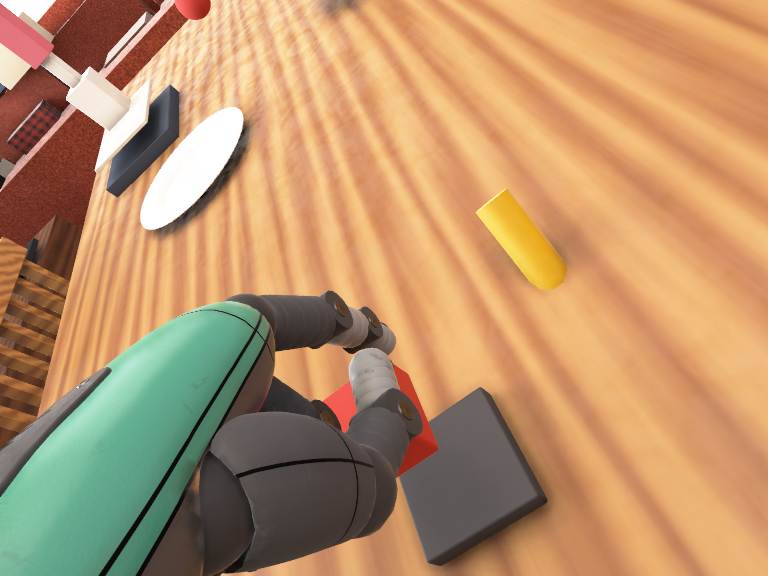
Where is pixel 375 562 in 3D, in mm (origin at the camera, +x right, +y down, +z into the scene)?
(-6, 182, 346)

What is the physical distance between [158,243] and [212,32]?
0.789m

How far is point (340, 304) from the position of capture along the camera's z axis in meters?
0.186

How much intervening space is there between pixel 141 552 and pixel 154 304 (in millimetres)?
739

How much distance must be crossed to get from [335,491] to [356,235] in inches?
17.57

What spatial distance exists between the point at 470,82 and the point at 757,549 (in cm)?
47.1

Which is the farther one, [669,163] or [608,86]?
[608,86]

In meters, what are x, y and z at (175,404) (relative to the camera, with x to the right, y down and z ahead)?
(-0.038, 0.021, 0.094)

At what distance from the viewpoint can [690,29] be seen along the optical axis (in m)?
0.411

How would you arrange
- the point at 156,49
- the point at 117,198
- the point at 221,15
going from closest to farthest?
the point at 117,198, the point at 221,15, the point at 156,49

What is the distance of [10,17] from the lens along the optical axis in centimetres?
102.6

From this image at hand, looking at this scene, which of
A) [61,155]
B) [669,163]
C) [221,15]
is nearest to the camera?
[669,163]

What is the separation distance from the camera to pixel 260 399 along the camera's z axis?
11.7 centimetres

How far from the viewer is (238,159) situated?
0.831 metres

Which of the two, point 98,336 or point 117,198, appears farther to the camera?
point 117,198

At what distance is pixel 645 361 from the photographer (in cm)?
30.7

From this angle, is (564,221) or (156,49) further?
(156,49)

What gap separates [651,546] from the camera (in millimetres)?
261

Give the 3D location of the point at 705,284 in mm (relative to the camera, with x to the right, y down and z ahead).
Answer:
(191, -2, 308)

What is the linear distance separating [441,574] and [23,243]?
3.285 meters

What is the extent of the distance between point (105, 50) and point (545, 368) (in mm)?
3693

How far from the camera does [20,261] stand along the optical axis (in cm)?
104.0

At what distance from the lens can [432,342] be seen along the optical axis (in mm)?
410
